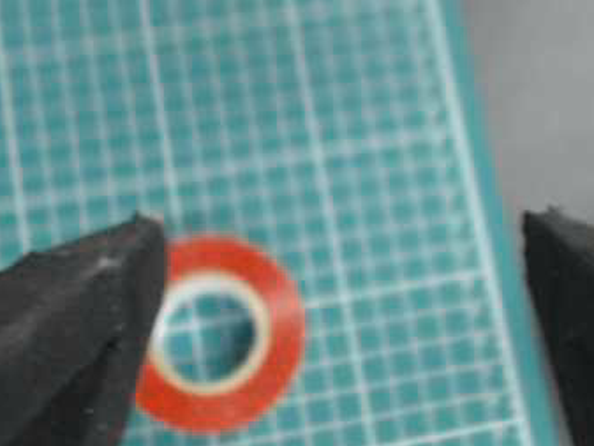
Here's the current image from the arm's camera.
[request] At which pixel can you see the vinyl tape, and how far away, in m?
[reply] <284, 342>, 0.349 m
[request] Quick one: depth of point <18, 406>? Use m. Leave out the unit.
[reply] 0.110
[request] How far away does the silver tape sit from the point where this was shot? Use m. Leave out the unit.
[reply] no silver tape in view
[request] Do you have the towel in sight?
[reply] nope
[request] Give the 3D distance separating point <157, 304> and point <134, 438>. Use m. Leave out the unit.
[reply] 0.211
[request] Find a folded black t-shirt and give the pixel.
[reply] not found
